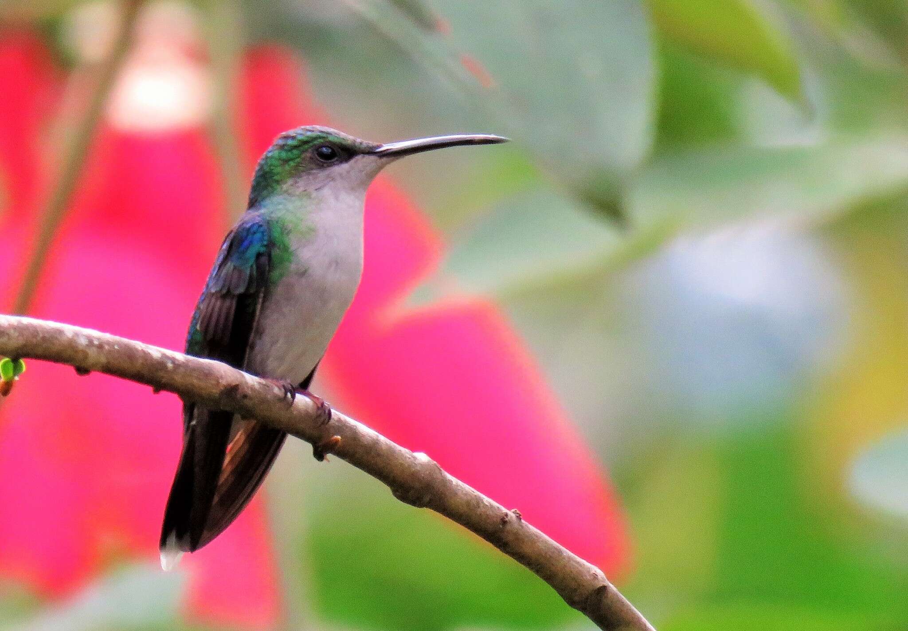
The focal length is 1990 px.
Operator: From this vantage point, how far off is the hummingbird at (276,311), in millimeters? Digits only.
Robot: 377
